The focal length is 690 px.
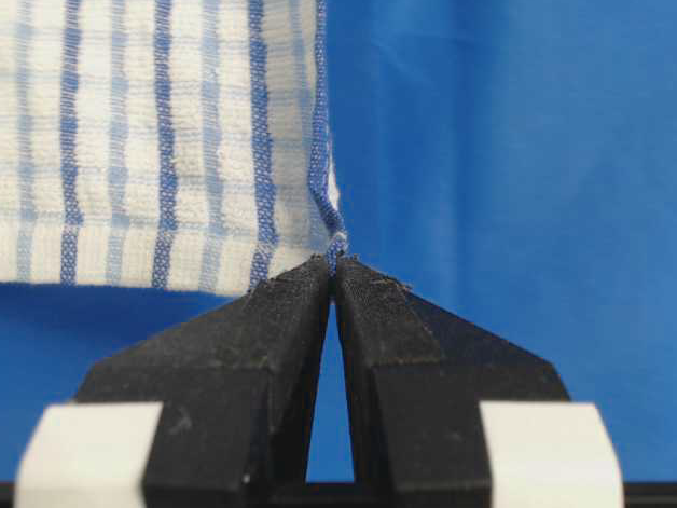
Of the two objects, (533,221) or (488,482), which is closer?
(488,482)

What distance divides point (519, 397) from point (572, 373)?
14.8 centimetres

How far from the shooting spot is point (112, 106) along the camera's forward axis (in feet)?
0.641

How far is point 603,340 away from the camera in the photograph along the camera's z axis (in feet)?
0.719

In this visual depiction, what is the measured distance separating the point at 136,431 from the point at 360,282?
0.226 feet

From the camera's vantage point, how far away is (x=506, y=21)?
21.5cm

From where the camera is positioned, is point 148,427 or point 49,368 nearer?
point 148,427

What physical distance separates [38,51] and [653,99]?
18.9cm

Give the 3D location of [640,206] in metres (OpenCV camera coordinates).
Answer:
(0.096, -0.015, 0.220)

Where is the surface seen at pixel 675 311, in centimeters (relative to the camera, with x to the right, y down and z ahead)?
(10.7, 1.8, 22.0)

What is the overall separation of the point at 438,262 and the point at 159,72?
0.101 meters

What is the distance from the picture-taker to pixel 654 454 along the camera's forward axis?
0.220 m

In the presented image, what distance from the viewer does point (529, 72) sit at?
0.216 meters

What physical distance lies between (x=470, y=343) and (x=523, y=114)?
13.4cm

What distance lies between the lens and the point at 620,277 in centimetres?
21.9

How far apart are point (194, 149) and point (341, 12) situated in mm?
61

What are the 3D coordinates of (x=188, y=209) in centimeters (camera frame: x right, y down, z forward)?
(-4.3, -1.3, 19.7)

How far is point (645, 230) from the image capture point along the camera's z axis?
0.220 meters

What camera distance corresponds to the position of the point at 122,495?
6.6 cm

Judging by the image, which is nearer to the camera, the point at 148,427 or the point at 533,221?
the point at 148,427

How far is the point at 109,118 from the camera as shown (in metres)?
0.195
